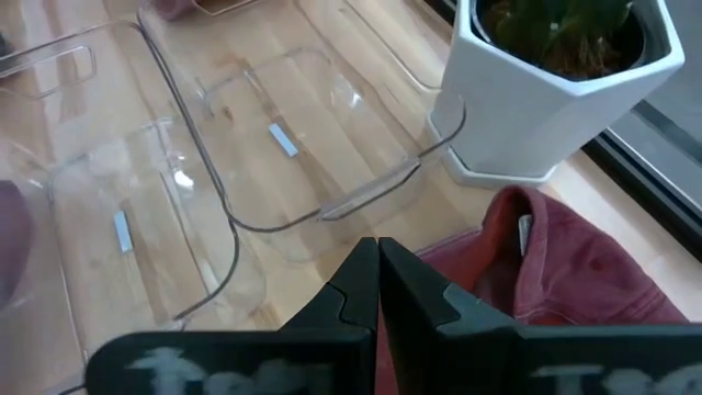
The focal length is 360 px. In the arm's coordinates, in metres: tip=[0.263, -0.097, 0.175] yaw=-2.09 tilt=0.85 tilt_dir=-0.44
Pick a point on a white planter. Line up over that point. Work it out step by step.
White planter: pixel (540, 113)
Where the gripper would land: (383, 334)
Offset right in the picture ≈ 0.103 m
Offset up in the picture ≈ 0.116 m
Picture right, in the arm's axes = (cos(yaw), sin(yaw)) = (cos(-2.09), sin(-2.09)) = (-0.496, -0.868)
Picture up, in the arm's axes = (-sin(yaw), cos(yaw)) = (0.868, -0.496)
Move = offset right · picture right + offset up · picture up = 0.103 · (-0.496, -0.868) + 0.116 · (0.868, -0.496) = (0.050, -0.147) m
Goal = tip + move = (0.263, -0.097) + (0.050, -0.147) = (0.313, -0.244) m
Distance to move = √(0.050² + (-0.147)²) = 0.155 m
Already lined up (within 0.02 m)? 0.155 ≥ 0.02, so no
